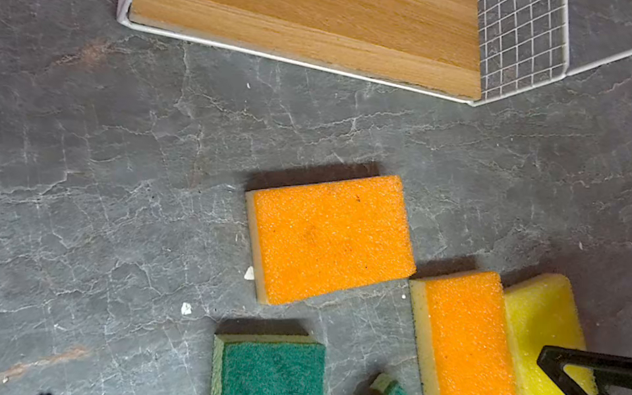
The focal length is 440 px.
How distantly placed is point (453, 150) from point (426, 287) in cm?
11.4

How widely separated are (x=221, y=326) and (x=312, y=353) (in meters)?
0.059

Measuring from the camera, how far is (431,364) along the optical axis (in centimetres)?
35.8

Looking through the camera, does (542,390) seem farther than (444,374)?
Yes

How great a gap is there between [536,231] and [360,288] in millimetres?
190

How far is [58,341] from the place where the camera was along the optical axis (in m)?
0.232

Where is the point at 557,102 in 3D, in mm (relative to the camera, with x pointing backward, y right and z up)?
(-483, 216, 86)

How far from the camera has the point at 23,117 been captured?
22.6cm

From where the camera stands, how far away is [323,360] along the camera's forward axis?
0.301 metres

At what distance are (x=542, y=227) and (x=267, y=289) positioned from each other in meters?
0.281

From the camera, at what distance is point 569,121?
0.489 metres

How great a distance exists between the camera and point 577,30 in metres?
0.511

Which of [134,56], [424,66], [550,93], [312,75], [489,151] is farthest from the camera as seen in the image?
[550,93]

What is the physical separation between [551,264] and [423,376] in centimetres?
16.9

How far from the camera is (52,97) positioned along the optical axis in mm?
236

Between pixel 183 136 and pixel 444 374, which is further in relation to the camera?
pixel 444 374

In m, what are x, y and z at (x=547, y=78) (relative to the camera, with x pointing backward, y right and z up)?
(-0.364, 0.158, 0.081)

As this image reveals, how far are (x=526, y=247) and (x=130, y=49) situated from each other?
364 millimetres

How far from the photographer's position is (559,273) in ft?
1.510

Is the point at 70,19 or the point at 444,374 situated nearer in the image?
the point at 70,19

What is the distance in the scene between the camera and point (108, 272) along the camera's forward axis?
0.817ft

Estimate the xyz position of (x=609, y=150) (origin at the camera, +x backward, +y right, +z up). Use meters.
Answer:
(-0.517, 0.274, 0.046)

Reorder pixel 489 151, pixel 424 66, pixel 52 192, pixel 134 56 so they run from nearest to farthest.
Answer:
pixel 52 192 → pixel 134 56 → pixel 424 66 → pixel 489 151
